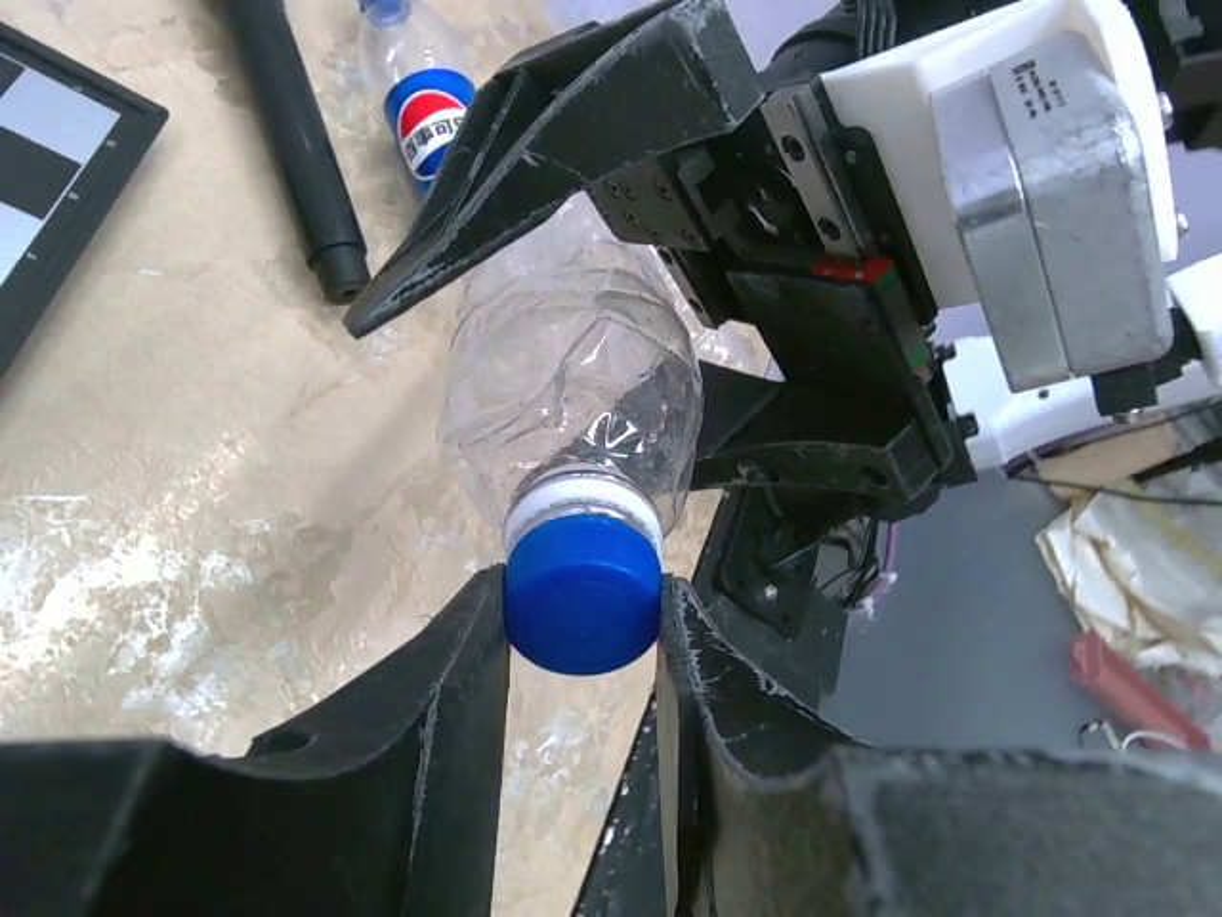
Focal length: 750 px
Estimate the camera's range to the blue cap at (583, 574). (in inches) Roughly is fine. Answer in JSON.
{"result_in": 5}
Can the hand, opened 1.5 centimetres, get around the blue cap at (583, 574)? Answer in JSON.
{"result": false}
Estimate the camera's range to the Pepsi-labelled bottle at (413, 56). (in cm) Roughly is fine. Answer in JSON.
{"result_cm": 44}
